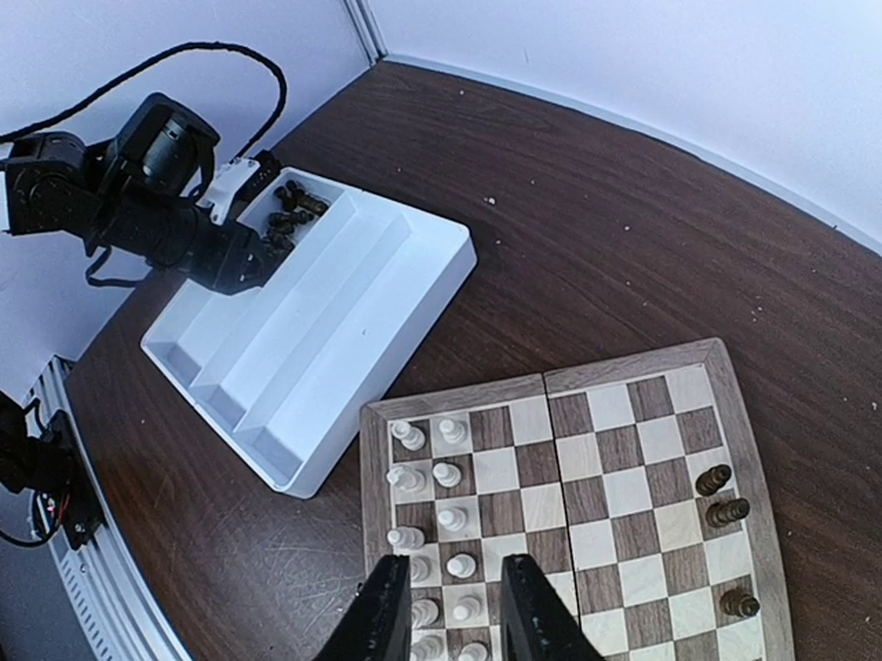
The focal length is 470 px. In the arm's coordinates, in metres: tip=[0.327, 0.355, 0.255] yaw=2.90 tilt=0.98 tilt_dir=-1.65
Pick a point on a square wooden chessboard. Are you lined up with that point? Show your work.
Square wooden chessboard: at (580, 462)
Spot straight below the gripper: (535, 577)
Gap right in the image ≈ 0.038 m
Gap up in the image ≈ 0.075 m
Image right, in the arm's axes = (cos(yaw), sin(yaw)) = (cos(2.90), sin(2.90)) = (-0.971, 0.239)
Image up, in the arm's axes = (-sin(yaw), cos(yaw)) = (-0.239, -0.971)
Move = gap right * image right + gap up * image up = 0.038 * (-0.971, 0.239) + 0.075 * (-0.239, -0.971) = (-0.055, -0.064) m
Goal = tip + move = (0.327, 0.355) + (-0.055, -0.064) = (0.272, 0.291) m
Length of the move = sqrt((-0.055)^2 + (-0.064)^2) = 0.084 m
Lined up (within 0.02 m)? 0.084 >= 0.02, so no
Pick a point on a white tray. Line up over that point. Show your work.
White tray: at (280, 364)
Spot straight below the gripper: (535, 577)
Gap right in the image ≈ -0.200 m
Gap up in the image ≈ 0.174 m
Image right, in the arm's axes = (cos(yaw), sin(yaw)) = (cos(2.90), sin(2.90)) = (-0.971, 0.239)
Image up, in the arm's axes = (-sin(yaw), cos(yaw)) = (-0.239, -0.971)
Move = gap right * image right + gap up * image up = -0.200 * (-0.971, 0.239) + 0.174 * (-0.239, -0.971) = (0.153, -0.217) m
Goal = tip + move = (0.327, 0.355) + (0.153, -0.217) = (0.480, 0.138) m
Length of the move = sqrt(0.153^2 + (-0.217)^2) = 0.266 m
Lined up before moving (within 0.02 m)? 0.266 >= 0.02, so no
